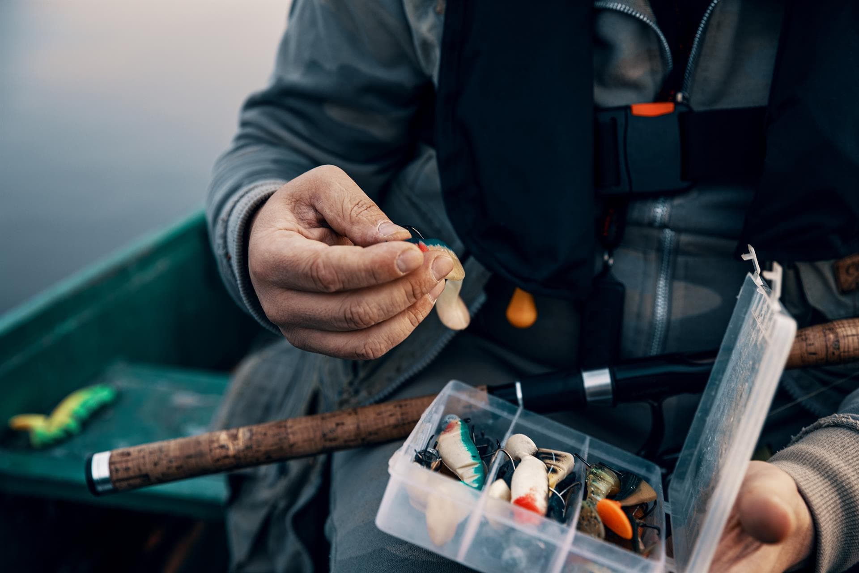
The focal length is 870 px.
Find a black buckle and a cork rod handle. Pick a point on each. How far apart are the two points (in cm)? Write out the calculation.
Black buckle: at (638, 152), depth: about 56.2 cm
Cork rod handle: at (251, 445), depth: about 55.1 cm
Gap across the image: about 30.9 cm
Depth gap = 56.2 - 55.1 = 1.1 cm
Distance = sqrt(gap across the image^2 + depth gap^2) = sqrt(30.9^2 + 1.1^2) = 30.9 cm
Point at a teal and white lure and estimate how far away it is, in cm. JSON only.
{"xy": [452, 286], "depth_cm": 53.3}
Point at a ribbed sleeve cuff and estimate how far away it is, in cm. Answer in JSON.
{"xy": [238, 245], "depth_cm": 53.1}
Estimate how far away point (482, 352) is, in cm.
63.6
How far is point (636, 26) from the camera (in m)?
0.55
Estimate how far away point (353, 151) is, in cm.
65.9
